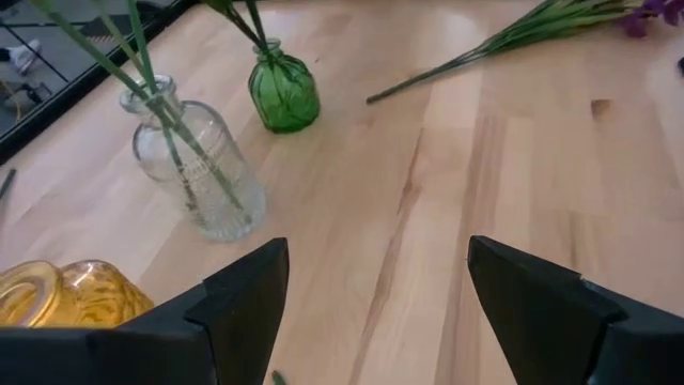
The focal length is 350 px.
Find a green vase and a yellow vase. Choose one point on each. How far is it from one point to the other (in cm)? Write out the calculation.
Green vase: at (283, 91), depth: about 32.8 cm
Yellow vase: at (81, 294), depth: about 17.1 cm
Gap across the image: about 16.6 cm
Depth gap = 32.8 - 17.1 = 15.7 cm
Straight-line distance = sqrt(gap across the image^2 + depth gap^2) = sqrt(16.6^2 + 15.7^2) = 22.8 cm
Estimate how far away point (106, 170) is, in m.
0.377
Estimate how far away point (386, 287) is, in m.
0.234
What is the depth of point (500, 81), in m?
0.346
